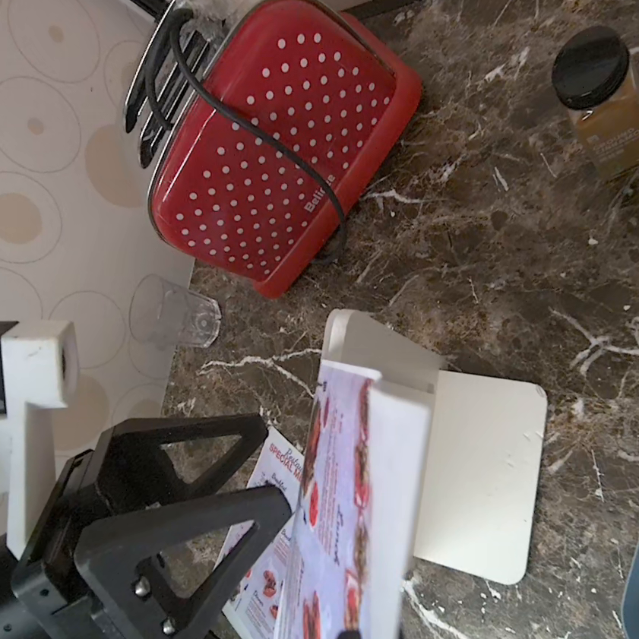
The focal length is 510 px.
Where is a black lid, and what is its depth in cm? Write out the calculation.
Location: (592, 64)
Opposite edges: (567, 41), (611, 94)
Size in pixels = sqrt((611 - 567)^2 + (94 - 41)^2) = 69 px
True size ≈ 4.3 cm
Depth = focal length * true size / size in pixels = 510 * 4.3 / 69 = 31.8 cm
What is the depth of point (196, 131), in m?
0.431
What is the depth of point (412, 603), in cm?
45.0
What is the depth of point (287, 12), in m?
0.405
